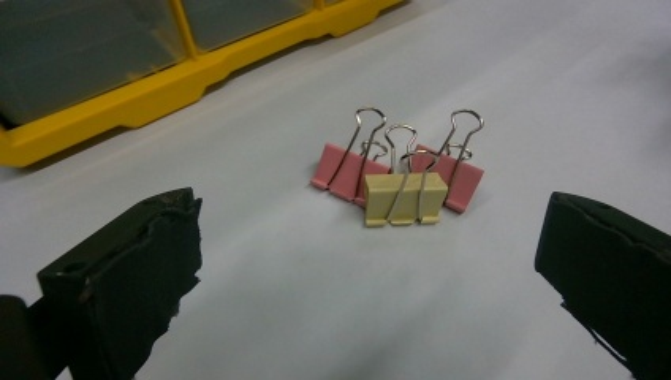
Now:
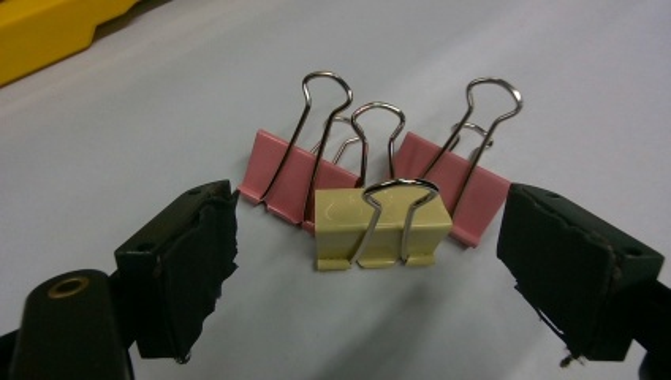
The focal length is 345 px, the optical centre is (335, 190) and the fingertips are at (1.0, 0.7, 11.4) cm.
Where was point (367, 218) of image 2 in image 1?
[398, 183]
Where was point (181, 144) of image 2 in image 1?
[269, 157]
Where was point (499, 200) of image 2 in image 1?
[476, 181]
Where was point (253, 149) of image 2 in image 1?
[323, 155]
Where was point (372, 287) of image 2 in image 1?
[400, 238]
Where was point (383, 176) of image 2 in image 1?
[405, 168]
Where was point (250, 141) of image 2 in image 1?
[319, 151]
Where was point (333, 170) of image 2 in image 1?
[374, 164]
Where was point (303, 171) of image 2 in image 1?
[354, 167]
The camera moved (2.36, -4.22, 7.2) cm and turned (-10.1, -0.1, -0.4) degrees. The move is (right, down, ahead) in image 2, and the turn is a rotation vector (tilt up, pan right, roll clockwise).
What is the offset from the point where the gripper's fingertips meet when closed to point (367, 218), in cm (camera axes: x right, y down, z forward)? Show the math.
In image 1: (398, 183)
Lens distortion: small
Corrected for the turn = (398, 183) rotated by (10.1, 0.1, 0.4) degrees = (400, 122)
Parallax in y = 122 - 218 = -96 px
Pixels from centre = 122 - 190 = -68 px
Depth = (focal length * move down - pixels from centre * move ahead) / parallax = (345 * (-4.22) - (-68) * 7.2) / (-96) = (-1455.9 - (-489.6)) / (-96) = -966.3 / (-96) = 10.1 cm
Right of the camera = (x - centre x) * depth / focal length = (367 - 335) * 10.1 / 345 = 0.9 cm
Down from the camera = (y - centre y) * depth / focal length = (218 - 190) * 10.1 / 345 = 0.8 cm
Offset = (right, down, depth) - fingertips = (0.9, 0.8, 10.1) - (1.0, 0.7, 11.4) = (-0.1, 0.1, -1.3) cm
Would closing now pinch that exact spot? yes
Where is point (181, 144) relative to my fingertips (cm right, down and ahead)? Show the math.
In image 1: (269, 157)
Lens distortion: small
Corrected for the turn = (269, 157) rotated by (10.1, 0.1, 0.4) degrees = (268, 93)
Parallax in x = 268 - 181 = 87 px
Pixels from centre = 268 - 335 = -67 px
Depth = (focal length * move right - pixels from centre * move ahead) / parallax = (345 * 2.36 - (-67) * 7.2) / 87 = (814.2 - (-482.4)) / 87 = 1296.6 / 87 = 14.9 cm
Right of the camera = (x - centre x) * depth / focal length = (181 - 335) * 14.9 / 345 = -6.7 cm
Down from the camera = (y - centre y) * depth / focal length = (144 - 190) * 14.9 / 345 = -2.0 cm
Offset = (right, down, depth) - fingertips = (-6.7, -2.0, 14.9) - (1.0, 0.7, 11.4) = (-7.7, -2.7, 3.5) cm
Would closing now pinch that exact spot? no
